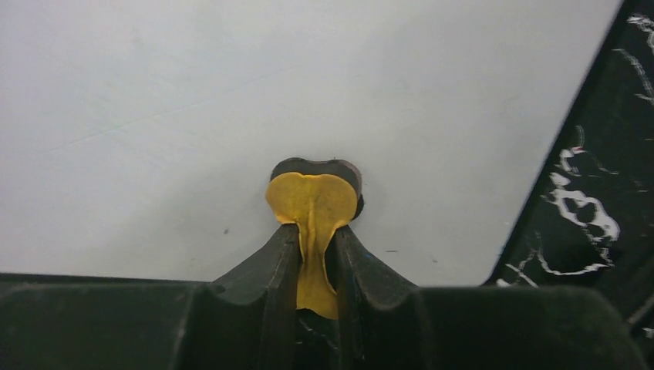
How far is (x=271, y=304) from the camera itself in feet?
0.208

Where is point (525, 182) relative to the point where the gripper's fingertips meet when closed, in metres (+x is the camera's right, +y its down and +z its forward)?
(0.131, -0.022, 0.059)

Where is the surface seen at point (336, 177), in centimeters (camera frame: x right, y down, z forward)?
(0.6, -0.4, 12.7)

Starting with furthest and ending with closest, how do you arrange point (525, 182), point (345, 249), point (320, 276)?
point (525, 182), point (320, 276), point (345, 249)

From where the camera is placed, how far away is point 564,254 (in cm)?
19.7

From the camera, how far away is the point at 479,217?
0.198m

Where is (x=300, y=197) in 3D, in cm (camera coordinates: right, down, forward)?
(-0.8, 0.4, 12.9)

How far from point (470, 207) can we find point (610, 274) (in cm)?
9.1

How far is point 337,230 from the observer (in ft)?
0.415

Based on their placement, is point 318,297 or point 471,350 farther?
point 318,297

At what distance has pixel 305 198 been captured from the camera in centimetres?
12.9

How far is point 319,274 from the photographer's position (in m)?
0.131

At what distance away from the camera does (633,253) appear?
200 mm

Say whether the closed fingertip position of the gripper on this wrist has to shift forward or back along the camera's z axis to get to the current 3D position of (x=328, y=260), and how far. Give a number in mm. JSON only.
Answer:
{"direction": "back", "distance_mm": 21}

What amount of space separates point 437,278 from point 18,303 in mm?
187

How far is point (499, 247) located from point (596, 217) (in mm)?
69

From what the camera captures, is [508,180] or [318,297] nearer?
[318,297]

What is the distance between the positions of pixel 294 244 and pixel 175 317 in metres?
0.081

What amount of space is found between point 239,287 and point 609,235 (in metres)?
0.234

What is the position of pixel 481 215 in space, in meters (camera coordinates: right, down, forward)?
(0.096, 0.016, 0.199)

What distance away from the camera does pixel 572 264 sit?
19.5 cm

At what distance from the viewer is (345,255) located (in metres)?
0.102

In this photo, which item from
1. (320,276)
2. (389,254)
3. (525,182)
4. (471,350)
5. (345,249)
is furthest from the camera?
(525,182)

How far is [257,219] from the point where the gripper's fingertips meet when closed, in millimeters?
46

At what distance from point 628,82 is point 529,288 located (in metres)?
0.301

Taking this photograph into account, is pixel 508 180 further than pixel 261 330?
Yes

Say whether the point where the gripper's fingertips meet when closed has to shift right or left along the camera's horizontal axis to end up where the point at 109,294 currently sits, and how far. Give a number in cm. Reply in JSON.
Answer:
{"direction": "left", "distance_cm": 1.9}
